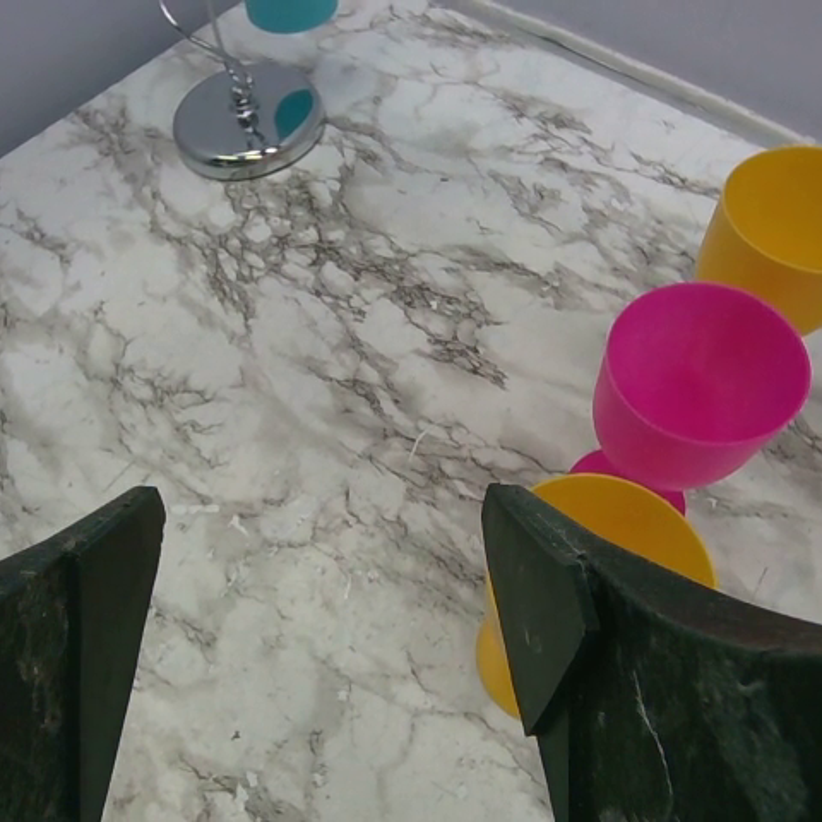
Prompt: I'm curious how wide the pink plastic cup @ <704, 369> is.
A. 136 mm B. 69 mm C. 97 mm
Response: C

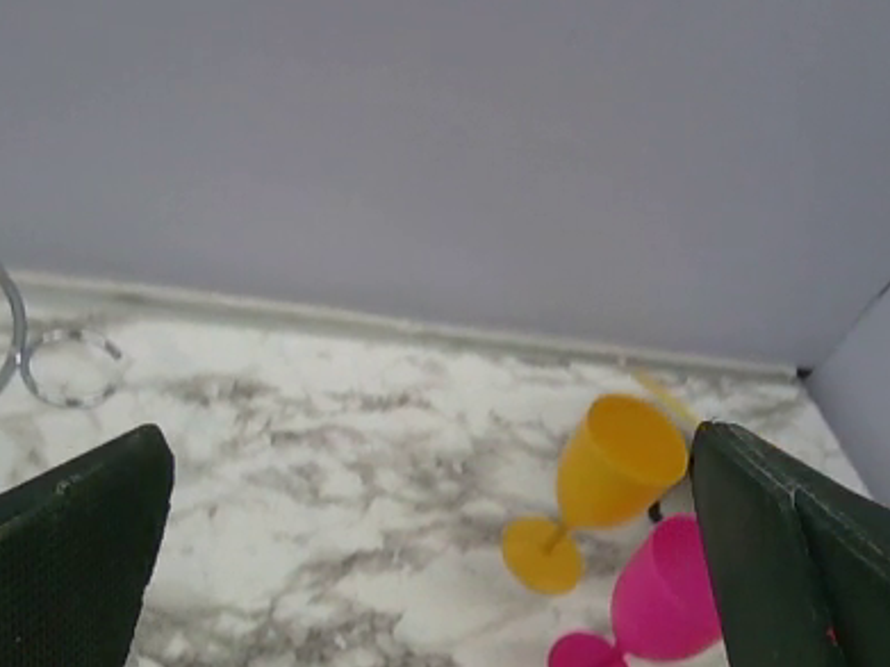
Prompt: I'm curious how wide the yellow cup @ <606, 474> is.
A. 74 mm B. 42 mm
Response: A

